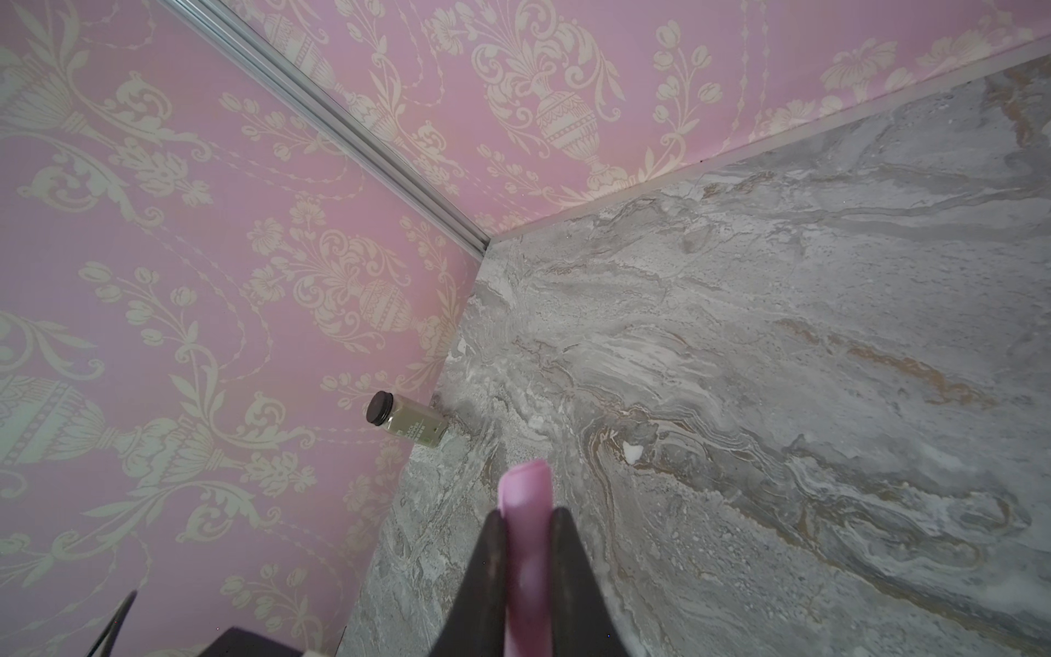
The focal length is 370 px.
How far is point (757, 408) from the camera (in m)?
0.29
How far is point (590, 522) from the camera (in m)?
0.34
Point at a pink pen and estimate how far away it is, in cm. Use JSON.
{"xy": [523, 491], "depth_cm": 9.2}
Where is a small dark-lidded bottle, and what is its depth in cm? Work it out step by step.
Location: (403, 416)
Edges: (369, 403), (443, 434)
Size in the image = sqrt((443 - 369)**2 + (434 - 403)**2) = 80 px
Physical size ~ 11.2 cm
Distance = focal length * physical size / size in the image = 370 * 11.2 / 80 = 51.8 cm
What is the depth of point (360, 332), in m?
0.61
